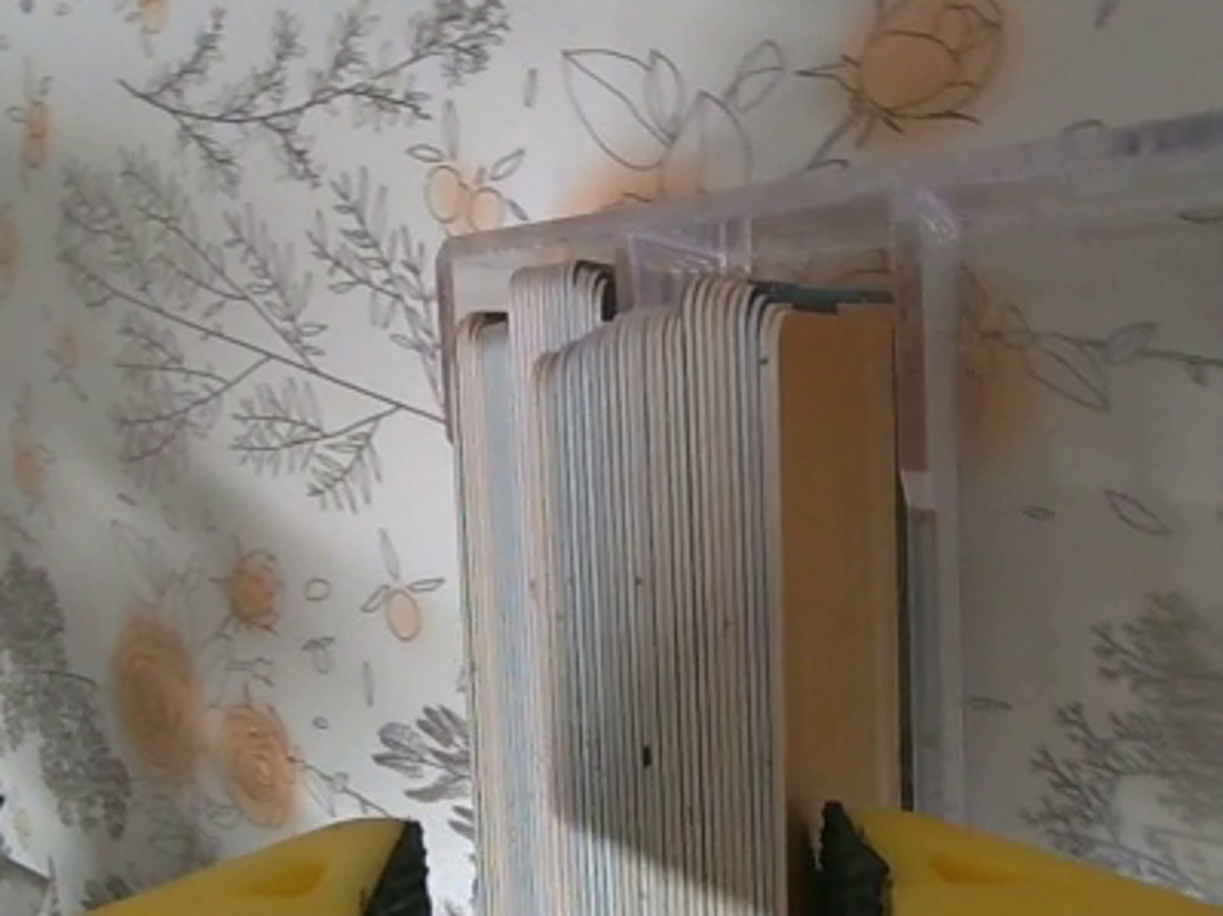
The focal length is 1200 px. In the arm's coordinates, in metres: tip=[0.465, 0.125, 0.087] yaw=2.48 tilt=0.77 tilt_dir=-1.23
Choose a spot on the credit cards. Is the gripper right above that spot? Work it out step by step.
Credit cards: pixel (678, 660)
Going straight down, the gripper lands at: (676, 840)
Error right in the image ~ 0.001 m
Error up in the image ~ 0.015 m
Image right, in the arm's axes = (cos(yaw), sin(yaw)) = (cos(2.48), sin(2.48)) = (-0.789, 0.614)
Image up, in the arm's axes = (-sin(yaw), cos(yaw)) = (-0.614, -0.789)
Move = error right * image right + error up * image up = 0.001 * (-0.789, 0.614) + 0.015 * (-0.614, -0.789) = (-0.010, -0.011) m
New position = tip + move = (0.465, 0.125) + (-0.010, -0.011) = (0.455, 0.114) m
Length of the move = sqrt((-0.010)**2 + (-0.011)**2) = 0.015 m
Lined up (within 0.02 m)? 0.015 < 0.02, so yes
